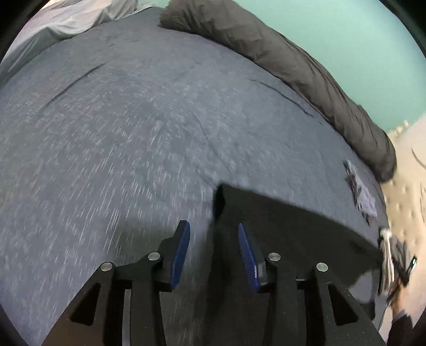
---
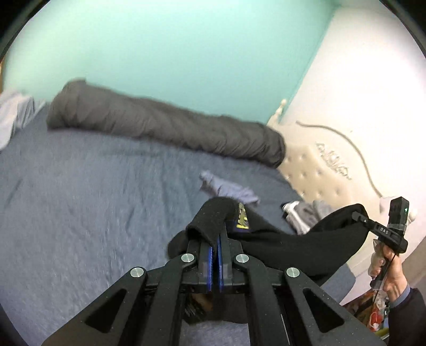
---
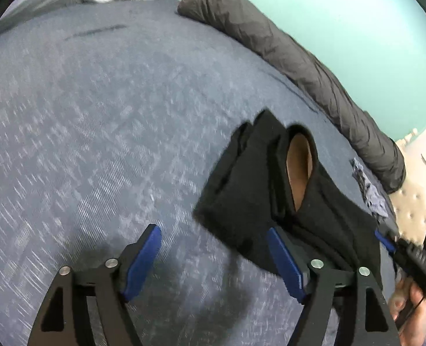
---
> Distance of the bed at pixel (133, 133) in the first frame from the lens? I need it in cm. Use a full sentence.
From the lens, the bed at pixel (133, 133) in the first frame is about 20.6 cm away.
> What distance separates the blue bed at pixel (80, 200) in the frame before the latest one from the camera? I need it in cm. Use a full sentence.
The camera sees the blue bed at pixel (80, 200) in the frame before the latest one at a depth of 42.4 cm.
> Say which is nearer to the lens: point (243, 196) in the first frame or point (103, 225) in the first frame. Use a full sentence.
From the camera's viewpoint, the closer of point (243, 196) in the first frame and point (103, 225) in the first frame is point (103, 225) in the first frame.
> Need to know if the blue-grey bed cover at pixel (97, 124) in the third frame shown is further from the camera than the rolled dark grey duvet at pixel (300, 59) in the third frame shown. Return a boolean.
False
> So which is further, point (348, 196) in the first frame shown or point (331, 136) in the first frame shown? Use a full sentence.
Between point (348, 196) in the first frame shown and point (331, 136) in the first frame shown, the greater distance from the camera belongs to point (331, 136) in the first frame shown.
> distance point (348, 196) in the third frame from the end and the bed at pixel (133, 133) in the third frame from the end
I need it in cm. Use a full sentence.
Measured in 3D, the distance from point (348, 196) in the third frame from the end to the bed at pixel (133, 133) in the third frame from the end is 67.0 cm.
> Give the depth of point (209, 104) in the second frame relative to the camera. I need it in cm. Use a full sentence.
Point (209, 104) in the second frame sits 114.6 cm from the camera.
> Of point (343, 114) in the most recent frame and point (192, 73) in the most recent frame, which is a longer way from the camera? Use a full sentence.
Of point (343, 114) in the most recent frame and point (192, 73) in the most recent frame, the one farther from the camera is point (343, 114) in the most recent frame.
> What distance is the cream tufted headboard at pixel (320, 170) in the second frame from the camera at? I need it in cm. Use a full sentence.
Relative to the camera, the cream tufted headboard at pixel (320, 170) in the second frame sits at a depth of 97.6 cm.
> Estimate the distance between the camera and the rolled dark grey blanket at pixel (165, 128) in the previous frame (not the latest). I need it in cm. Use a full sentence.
The camera sees the rolled dark grey blanket at pixel (165, 128) in the previous frame (not the latest) at a depth of 88.6 cm.
